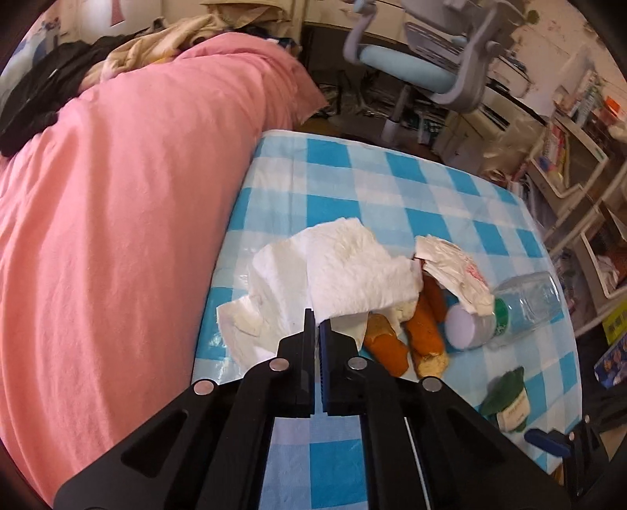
**Pick the farther one: the spot at (305, 368) or the spot at (437, 341).**
spot at (437, 341)

**please estimate depth for the spot at (111, 210)
[inches] Leave out the unit.**
5

**Guess how far the spot at (384, 77) is from the lens. [inches] Leave out the unit.**
45

**I need to know which is nearer the camera, the spot at (479, 377) or the spot at (361, 296).**
spot at (361, 296)

**What is the Euclidean distance between the spot at (384, 77) and the spot at (437, 341)? [inches] Leave out the unit.**
61

**What is the depth value of the spot at (256, 142)? [inches] Leave out the unit.**
11

**Taking depth into account, what's the distance between the spot at (111, 210) and the spot at (256, 142)? [inches] Leave out the unit.**
8

